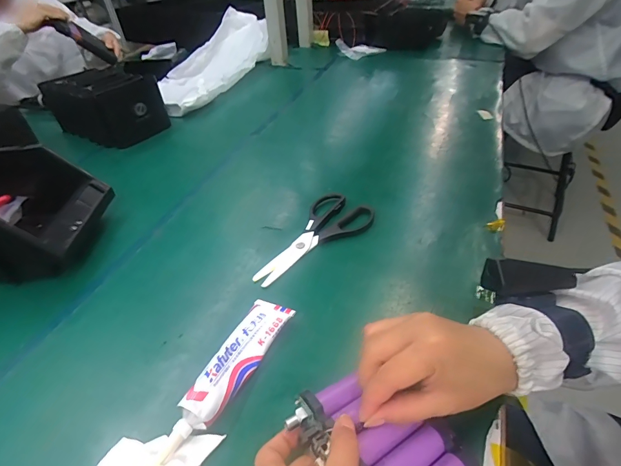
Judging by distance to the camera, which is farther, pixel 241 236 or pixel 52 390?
pixel 241 236

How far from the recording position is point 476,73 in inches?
35.66

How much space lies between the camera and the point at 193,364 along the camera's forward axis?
353mm

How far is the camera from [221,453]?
28.9cm

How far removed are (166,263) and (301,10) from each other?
970 millimetres

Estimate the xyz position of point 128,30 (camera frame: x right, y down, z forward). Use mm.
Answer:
(-707, -785, 1390)

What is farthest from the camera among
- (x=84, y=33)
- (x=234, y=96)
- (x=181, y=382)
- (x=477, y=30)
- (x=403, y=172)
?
(x=477, y=30)

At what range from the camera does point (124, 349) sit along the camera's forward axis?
1.235 feet

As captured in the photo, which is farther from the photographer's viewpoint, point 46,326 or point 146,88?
point 146,88

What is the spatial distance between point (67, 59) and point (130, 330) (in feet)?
3.892

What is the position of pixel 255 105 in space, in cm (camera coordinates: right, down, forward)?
(-13.3, -31.1, 87.5)

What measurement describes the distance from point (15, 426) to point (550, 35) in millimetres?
1389

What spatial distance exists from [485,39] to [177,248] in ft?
3.745

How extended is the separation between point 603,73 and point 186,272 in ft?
4.551

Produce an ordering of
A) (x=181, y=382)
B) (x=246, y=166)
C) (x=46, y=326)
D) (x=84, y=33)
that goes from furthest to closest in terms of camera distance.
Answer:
(x=84, y=33) > (x=246, y=166) > (x=46, y=326) > (x=181, y=382)

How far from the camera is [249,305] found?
1.301 ft

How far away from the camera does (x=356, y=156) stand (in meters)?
0.642

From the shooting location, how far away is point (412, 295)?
0.394 m

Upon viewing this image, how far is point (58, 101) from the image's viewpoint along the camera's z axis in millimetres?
737

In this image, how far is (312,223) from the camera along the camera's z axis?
1.596 feet

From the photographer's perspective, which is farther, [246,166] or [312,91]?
[312,91]

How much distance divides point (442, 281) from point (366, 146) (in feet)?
1.092

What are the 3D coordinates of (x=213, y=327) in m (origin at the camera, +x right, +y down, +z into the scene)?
(-0.105, 0.102, 0.387)
